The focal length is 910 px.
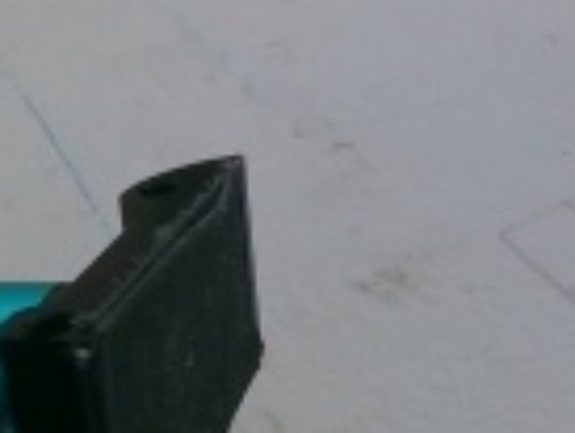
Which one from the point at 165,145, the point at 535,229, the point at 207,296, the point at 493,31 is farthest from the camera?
the point at 493,31

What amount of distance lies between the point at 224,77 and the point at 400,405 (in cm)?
13.9

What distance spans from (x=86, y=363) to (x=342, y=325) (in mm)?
118

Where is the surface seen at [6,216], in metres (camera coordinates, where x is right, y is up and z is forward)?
(-0.065, 0.000, 0.236)

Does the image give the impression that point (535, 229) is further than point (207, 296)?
Yes

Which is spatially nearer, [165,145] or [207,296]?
[207,296]

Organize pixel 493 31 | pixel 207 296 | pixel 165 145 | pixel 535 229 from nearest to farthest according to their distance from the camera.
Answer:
pixel 207 296
pixel 535 229
pixel 165 145
pixel 493 31

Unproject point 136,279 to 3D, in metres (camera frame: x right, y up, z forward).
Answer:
(-0.012, -0.005, 0.081)

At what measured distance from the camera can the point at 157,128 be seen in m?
0.26

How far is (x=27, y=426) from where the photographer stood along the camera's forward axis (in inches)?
2.97

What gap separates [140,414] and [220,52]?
0.736ft

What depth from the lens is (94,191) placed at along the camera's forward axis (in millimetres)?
240

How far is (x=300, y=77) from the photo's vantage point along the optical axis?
10.77 inches

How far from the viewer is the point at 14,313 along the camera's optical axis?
3.28 inches

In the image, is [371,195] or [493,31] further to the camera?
[493,31]

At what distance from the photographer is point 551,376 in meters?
0.17

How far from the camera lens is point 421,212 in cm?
21.4

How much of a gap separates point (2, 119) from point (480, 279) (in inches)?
5.92

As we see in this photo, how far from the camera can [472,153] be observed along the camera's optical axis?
231 mm

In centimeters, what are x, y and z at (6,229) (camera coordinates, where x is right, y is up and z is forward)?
(-6.4, -0.3, 23.2)

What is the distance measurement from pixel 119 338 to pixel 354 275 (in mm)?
127

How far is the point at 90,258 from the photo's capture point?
218 mm

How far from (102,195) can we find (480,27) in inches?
5.10
